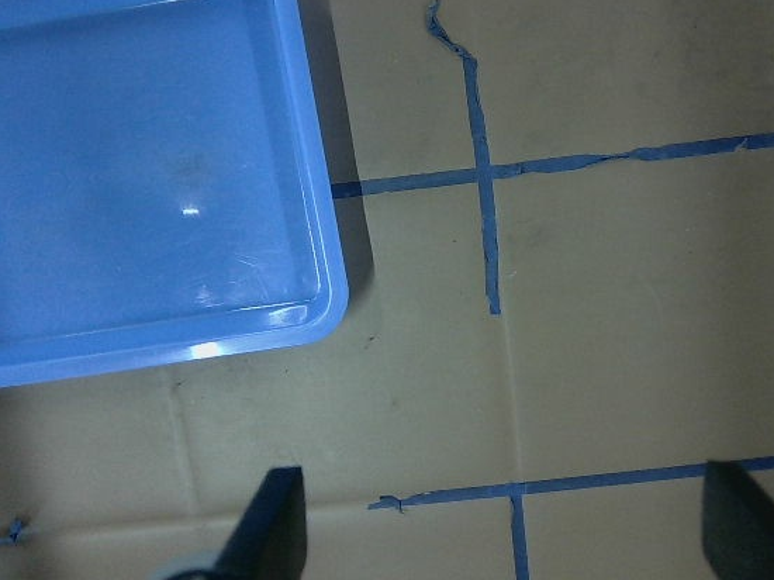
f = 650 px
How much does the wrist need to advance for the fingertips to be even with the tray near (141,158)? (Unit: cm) 30
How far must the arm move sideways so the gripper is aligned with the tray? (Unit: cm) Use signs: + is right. -23
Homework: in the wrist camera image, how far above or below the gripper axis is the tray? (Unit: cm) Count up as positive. 8
